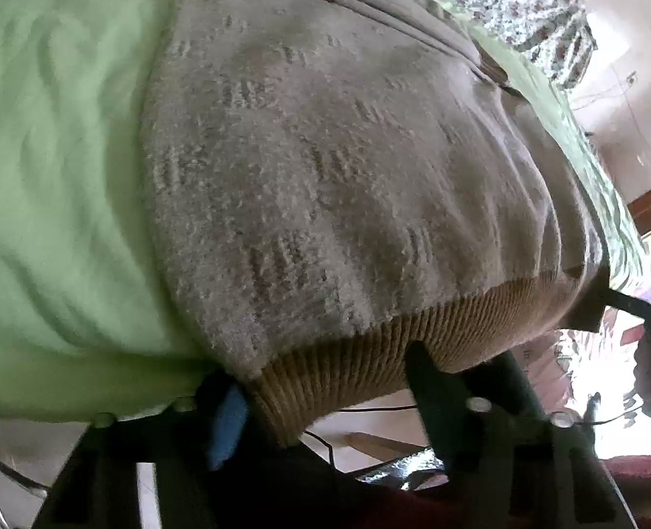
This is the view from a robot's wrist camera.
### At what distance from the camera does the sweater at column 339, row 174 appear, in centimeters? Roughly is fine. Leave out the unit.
10

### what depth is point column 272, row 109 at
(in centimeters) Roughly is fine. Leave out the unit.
10

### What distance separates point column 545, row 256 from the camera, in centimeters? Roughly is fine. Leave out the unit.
17

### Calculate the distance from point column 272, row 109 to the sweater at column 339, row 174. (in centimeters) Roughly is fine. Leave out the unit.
4

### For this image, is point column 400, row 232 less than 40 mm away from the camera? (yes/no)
no

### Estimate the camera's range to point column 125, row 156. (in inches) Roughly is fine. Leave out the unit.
3

